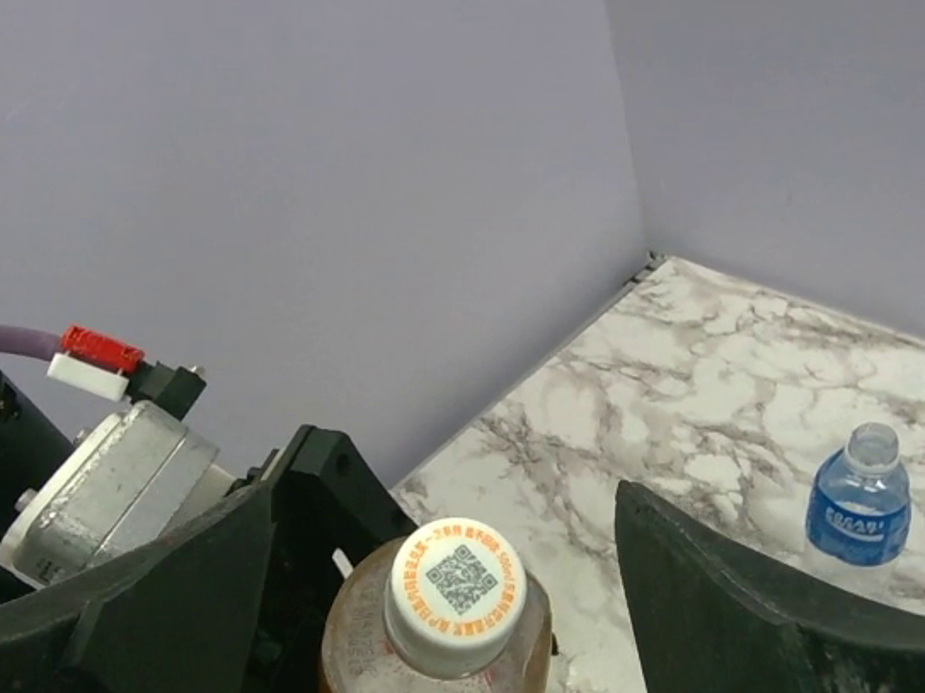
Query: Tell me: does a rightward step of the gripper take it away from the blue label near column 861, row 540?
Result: No.
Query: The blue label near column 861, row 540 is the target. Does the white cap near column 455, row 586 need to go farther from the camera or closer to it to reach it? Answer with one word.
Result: Farther.
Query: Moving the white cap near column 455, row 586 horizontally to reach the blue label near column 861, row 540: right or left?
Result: Right.
